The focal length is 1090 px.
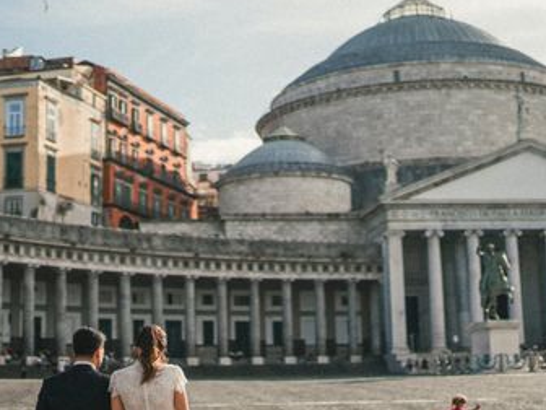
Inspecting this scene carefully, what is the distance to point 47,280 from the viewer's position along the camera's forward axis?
206 ft

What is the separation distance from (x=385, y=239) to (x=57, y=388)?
2299 inches

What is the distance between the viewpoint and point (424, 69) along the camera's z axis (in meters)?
79.4

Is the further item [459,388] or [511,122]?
[511,122]

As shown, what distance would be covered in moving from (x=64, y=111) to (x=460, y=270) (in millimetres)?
26385

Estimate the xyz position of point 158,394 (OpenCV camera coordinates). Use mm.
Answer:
(-897, 1481, 8629)

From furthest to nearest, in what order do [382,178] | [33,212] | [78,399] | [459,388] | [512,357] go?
1. [382,178]
2. [33,212]
3. [512,357]
4. [459,388]
5. [78,399]

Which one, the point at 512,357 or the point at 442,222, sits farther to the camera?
the point at 442,222

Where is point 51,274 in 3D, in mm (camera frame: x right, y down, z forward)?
(-12354, 3839, 61145)

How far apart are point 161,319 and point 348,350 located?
12.7m

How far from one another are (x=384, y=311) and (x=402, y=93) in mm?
18363

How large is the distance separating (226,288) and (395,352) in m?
11.3

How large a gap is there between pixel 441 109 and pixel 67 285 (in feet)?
100

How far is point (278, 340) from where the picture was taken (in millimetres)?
71610

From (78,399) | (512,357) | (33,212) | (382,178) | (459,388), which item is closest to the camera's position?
(78,399)

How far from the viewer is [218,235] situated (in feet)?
239

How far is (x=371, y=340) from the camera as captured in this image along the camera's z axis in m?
71.0

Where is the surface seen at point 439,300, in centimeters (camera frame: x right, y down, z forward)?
(997, 568, 6574)

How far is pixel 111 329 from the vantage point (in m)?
66.2

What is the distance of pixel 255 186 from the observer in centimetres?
7538

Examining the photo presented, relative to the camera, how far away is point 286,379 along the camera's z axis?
4950 cm

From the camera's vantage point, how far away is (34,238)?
56.3 m

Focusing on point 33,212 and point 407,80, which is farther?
point 407,80
